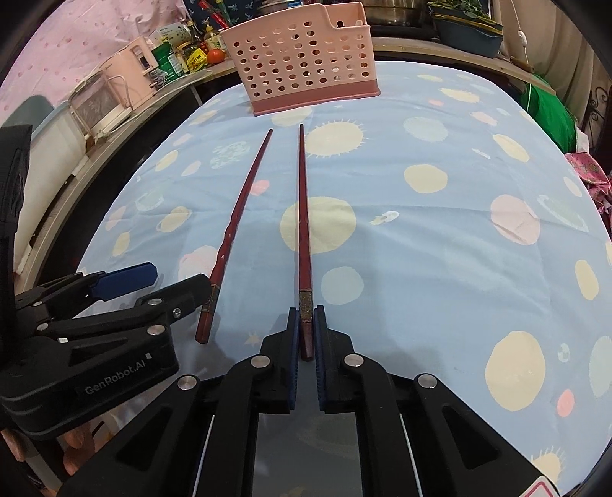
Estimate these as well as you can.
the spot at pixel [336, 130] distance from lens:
0.221 m
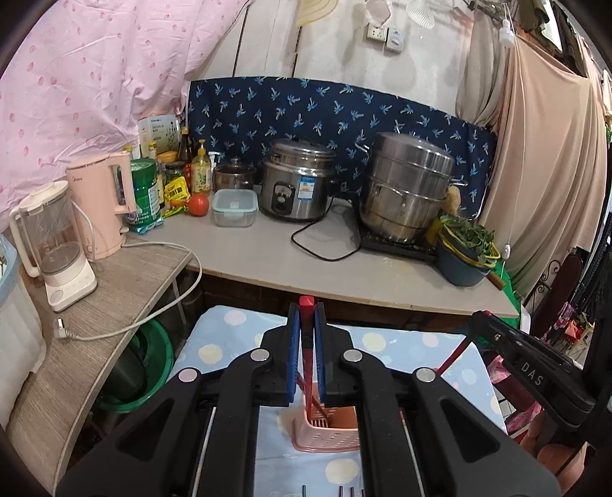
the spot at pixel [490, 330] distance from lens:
0.140 m
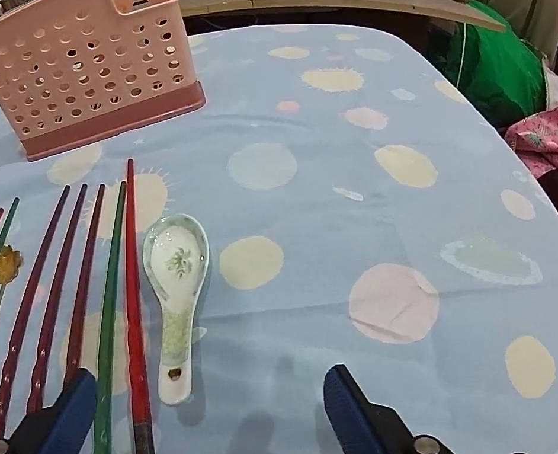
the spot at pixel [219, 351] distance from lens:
0.165 m
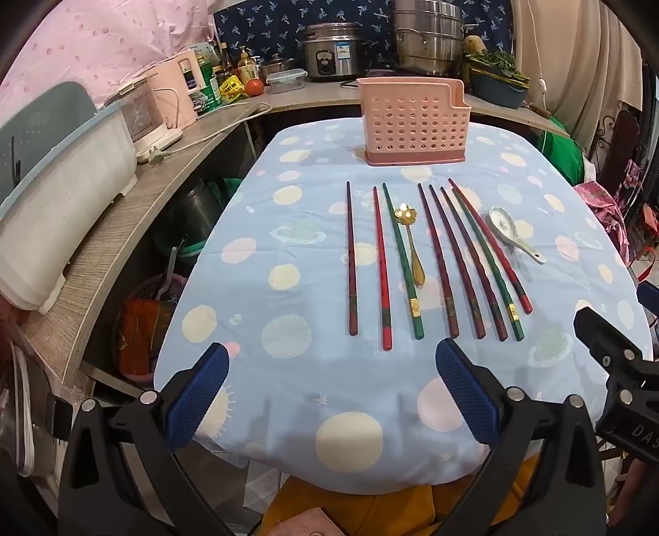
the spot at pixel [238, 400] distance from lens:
0.193 m
